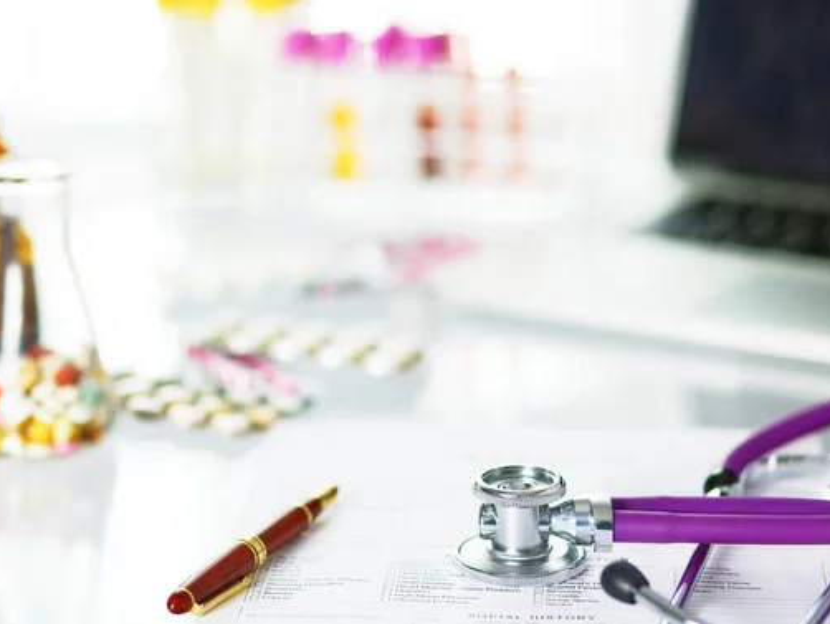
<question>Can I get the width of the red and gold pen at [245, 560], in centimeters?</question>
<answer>1.0 cm</answer>
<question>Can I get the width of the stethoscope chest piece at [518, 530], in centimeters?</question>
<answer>4.2 cm</answer>
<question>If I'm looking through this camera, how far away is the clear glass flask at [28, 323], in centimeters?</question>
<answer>82.9 cm</answer>
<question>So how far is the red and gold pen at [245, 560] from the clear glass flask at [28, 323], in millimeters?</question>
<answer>193 mm</answer>
